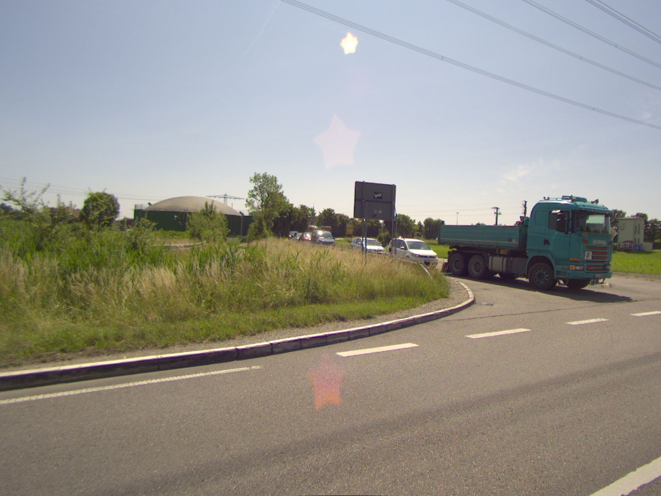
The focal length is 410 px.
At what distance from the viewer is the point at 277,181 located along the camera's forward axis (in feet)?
213

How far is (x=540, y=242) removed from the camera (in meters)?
15.3

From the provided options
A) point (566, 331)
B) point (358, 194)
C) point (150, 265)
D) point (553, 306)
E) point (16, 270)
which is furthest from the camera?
point (358, 194)

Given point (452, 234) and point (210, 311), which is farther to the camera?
point (452, 234)

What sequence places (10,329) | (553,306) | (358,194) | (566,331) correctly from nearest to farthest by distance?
1. (10,329)
2. (566,331)
3. (553,306)
4. (358,194)

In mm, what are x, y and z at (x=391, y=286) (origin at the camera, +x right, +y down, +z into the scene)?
(1699, 1031, 11262)

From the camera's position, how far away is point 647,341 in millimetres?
6852

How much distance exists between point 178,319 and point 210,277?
6.46 ft

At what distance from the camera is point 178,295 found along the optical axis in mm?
7550

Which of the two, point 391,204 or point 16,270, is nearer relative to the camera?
point 16,270

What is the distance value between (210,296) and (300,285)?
2205 mm

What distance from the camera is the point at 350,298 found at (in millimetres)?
9948

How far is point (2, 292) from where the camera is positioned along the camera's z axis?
6663 mm

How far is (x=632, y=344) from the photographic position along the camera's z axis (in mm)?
6579

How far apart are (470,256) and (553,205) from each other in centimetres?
458

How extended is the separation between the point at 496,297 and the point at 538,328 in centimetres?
462

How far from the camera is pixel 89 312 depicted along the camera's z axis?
7.57m

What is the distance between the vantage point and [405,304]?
9.73 m

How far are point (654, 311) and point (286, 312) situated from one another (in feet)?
31.8

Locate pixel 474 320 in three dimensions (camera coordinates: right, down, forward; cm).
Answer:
(306, 149, 855)

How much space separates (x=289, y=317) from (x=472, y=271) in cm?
1352

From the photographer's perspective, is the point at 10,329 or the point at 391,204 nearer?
the point at 10,329

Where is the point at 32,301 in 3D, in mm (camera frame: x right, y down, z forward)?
(-4957, 857, 6995)
